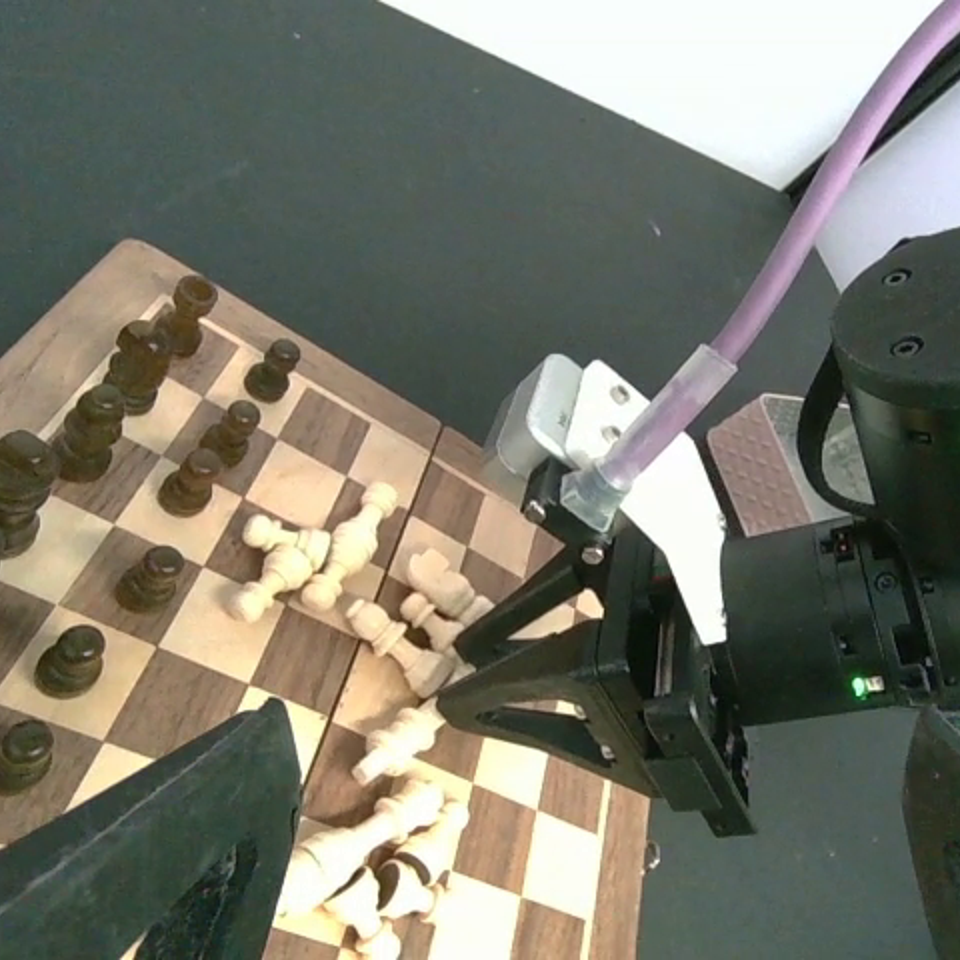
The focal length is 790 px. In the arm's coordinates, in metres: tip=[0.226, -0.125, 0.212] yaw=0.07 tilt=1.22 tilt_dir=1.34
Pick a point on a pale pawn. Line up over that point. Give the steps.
Pale pawn: pixel (353, 541)
Spot straight below the gripper: (146, 938)
Gap right in the image ≈ 0.018 m
Gap up in the image ≈ 0.124 m
Image right, in the arm's axes = (cos(yaw), sin(yaw)) = (cos(0.07), sin(0.07)) = (0.998, 0.070)
Image up, in the arm's axes = (-sin(yaw), cos(yaw)) = (-0.070, 0.998)
Move = gap right × image right + gap up × image up = 0.018 × (0.998, 0.070) + 0.124 × (-0.070, 0.998) = (0.009, 0.125) m
Target = tip + move = (0.226, -0.125) + (0.009, 0.125) = (0.235, 0.000) m
Distance to move = √(0.009² + 0.125²) = 0.125 m
Lined up already (within 0.02 m)? 0.125 ≥ 0.02, so no
